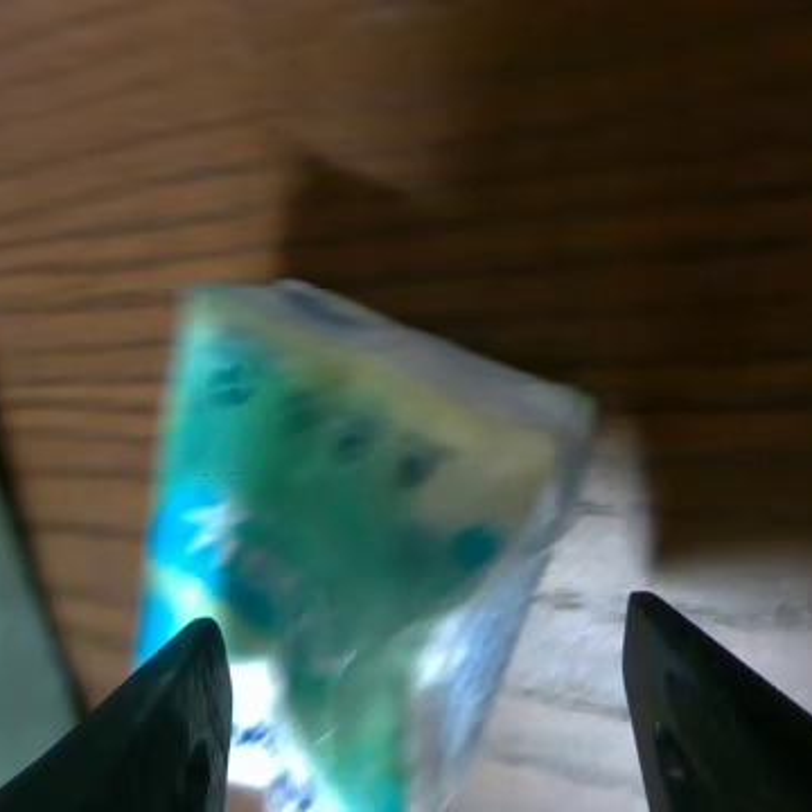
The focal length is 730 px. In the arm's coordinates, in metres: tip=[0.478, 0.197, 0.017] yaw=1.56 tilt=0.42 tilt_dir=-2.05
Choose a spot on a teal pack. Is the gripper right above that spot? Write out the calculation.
Teal pack: pixel (373, 454)
Where the gripper would land: (402, 671)
Error right in the image ~ -0.004 m
Error up in the image ~ 0.029 m
Image right, in the arm's axes = (cos(yaw), sin(yaw)) = (cos(1.56), sin(1.56)) = (0.011, 1.000)
Image up, in the arm's axes = (-sin(yaw), cos(yaw)) = (-1.000, 0.011)
Move = error right * image right + error up * image up = -0.004 * (0.011, 1.000) + 0.029 * (-1.000, 0.011) = (-0.029, -0.004) m
New position = tip + move = (0.478, 0.197) + (-0.029, -0.004) = (0.449, 0.193) m
Distance to move = sqrt((-0.029)**2 + (-0.004)**2) = 0.029 m
Lined up (within 0.02 m)? 0.029 >= 0.02, so no
